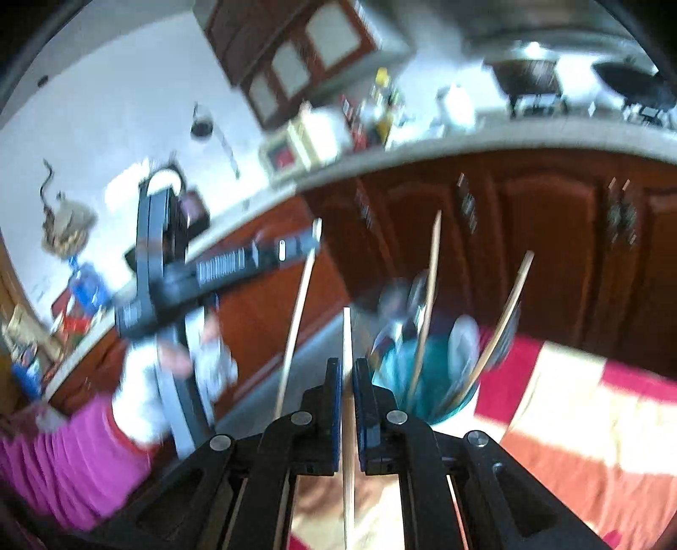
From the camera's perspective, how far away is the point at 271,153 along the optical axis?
1315 millimetres

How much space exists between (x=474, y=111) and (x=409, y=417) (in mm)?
1219

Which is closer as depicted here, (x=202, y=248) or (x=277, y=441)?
(x=277, y=441)

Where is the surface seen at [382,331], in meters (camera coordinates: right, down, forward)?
(0.044, 0.033, 0.277)

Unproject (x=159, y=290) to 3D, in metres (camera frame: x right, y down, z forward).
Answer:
(-0.120, -0.007, 0.143)

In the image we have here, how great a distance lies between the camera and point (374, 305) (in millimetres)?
1294

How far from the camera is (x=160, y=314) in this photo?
145mm

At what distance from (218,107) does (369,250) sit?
138.1 cm

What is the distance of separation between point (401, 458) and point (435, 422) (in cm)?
15.1

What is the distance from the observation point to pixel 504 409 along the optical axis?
0.249 meters

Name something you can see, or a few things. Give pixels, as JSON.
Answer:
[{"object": "thin wooden chopstick", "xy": [348, 339]}]

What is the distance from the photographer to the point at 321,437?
7.3cm

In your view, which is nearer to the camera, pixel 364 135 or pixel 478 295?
pixel 478 295

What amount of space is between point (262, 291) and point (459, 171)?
0.895m

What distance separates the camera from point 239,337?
108.3 centimetres

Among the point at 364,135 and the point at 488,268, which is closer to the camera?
the point at 488,268

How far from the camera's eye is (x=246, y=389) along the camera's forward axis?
1.155 meters

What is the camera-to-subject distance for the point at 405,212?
77.2 cm
